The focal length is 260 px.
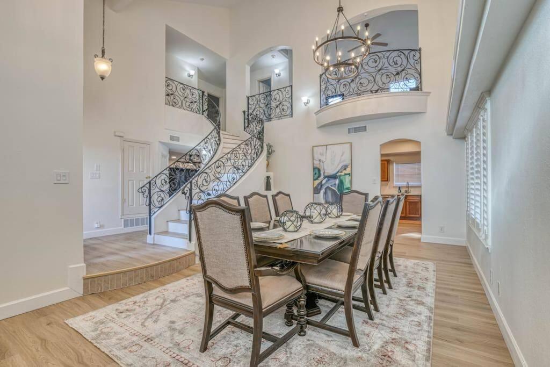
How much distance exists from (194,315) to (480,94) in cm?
364

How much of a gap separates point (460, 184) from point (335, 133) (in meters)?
2.80

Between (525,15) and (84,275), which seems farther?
(84,275)

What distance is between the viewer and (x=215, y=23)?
8.25 m

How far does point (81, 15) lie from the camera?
2.98m

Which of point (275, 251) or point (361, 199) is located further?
point (361, 199)

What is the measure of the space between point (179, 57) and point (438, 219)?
28.6ft

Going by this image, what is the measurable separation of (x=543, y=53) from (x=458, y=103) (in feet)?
6.94

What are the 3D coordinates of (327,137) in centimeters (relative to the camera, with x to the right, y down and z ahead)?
(131, -114, 658)

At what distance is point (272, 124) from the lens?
7496mm

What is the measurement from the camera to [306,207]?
10.3 feet

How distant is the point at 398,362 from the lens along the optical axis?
175cm

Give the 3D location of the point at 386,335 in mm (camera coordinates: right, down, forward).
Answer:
(879, 1198, 2070)

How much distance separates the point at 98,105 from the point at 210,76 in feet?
18.5

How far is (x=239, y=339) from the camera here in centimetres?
204

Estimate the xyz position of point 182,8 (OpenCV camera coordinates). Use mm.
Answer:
(-2555, -4857, 7285)

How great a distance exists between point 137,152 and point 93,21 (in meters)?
2.65

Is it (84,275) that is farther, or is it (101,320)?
(84,275)

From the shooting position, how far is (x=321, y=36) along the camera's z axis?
6789mm

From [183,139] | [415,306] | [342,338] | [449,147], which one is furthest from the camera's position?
[183,139]

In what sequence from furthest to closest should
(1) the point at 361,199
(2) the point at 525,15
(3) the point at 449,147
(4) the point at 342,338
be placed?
(3) the point at 449,147 > (1) the point at 361,199 > (4) the point at 342,338 > (2) the point at 525,15

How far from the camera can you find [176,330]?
2176 millimetres

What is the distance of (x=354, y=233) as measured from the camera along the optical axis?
7.68ft
